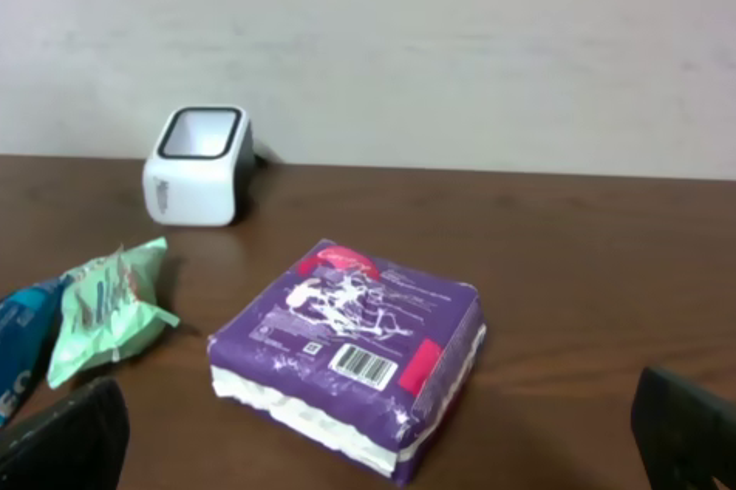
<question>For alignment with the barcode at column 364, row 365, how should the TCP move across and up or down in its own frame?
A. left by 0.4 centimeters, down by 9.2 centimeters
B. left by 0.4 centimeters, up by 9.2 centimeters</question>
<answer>A.</answer>
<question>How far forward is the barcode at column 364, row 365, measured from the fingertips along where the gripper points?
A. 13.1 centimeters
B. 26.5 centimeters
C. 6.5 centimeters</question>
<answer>A.</answer>
